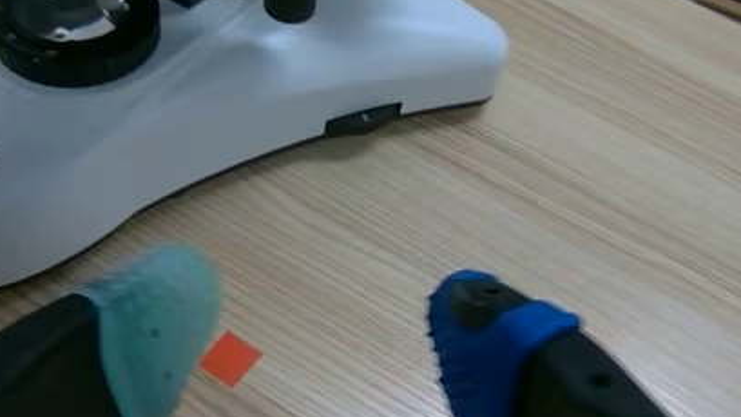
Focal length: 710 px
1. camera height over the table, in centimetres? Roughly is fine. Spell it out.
Twenty-eight centimetres
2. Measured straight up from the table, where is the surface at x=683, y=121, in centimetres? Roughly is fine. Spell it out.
Zero centimetres
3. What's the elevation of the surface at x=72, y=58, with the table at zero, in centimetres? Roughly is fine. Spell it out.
Nine centimetres
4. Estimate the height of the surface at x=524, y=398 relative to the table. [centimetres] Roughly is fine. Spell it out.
Twenty centimetres
